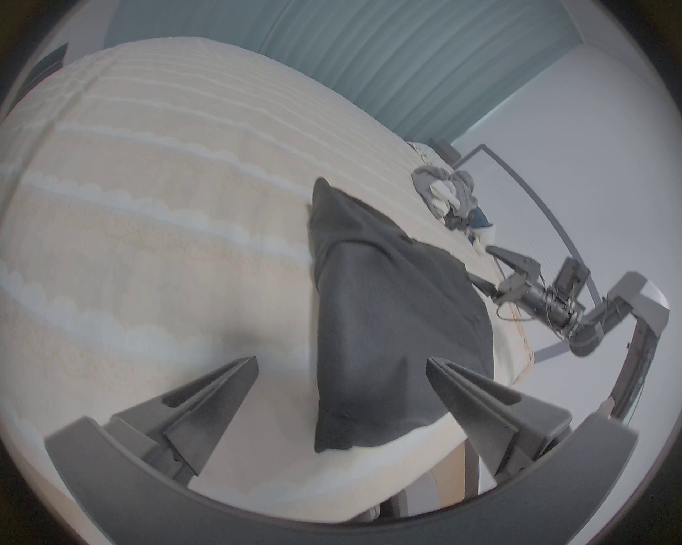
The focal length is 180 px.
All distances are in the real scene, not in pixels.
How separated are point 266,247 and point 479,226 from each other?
767 mm

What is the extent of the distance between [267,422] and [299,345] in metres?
0.047

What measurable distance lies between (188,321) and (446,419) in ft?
0.774

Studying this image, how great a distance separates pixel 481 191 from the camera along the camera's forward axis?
3.284 feet

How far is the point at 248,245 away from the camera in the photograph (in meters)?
0.115

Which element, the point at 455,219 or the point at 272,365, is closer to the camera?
the point at 272,365

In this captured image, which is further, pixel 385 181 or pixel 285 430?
pixel 385 181

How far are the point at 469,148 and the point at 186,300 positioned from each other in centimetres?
190.2

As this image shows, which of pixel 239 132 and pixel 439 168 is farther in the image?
pixel 439 168

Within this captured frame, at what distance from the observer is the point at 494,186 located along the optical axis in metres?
0.928

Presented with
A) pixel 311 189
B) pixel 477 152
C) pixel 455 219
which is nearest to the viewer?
pixel 311 189

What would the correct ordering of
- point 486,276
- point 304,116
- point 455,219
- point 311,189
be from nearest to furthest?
1. point 311,189
2. point 304,116
3. point 455,219
4. point 486,276

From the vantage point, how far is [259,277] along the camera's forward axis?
11.1cm

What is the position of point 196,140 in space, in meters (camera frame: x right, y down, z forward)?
(-0.134, -0.123, 0.120)

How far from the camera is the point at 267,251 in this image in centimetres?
12.2

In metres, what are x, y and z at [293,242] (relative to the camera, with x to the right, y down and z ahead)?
(-0.036, -0.023, 0.139)

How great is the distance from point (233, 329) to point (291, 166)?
174 millimetres

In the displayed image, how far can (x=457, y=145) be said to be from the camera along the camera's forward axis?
4.144 feet

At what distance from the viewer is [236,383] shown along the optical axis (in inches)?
2.61

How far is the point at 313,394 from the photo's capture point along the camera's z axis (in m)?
0.095

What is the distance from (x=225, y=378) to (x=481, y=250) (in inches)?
33.30

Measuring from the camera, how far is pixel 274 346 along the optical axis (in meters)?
0.097

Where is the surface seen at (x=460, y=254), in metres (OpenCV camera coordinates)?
(0.324, -0.050, 0.443)
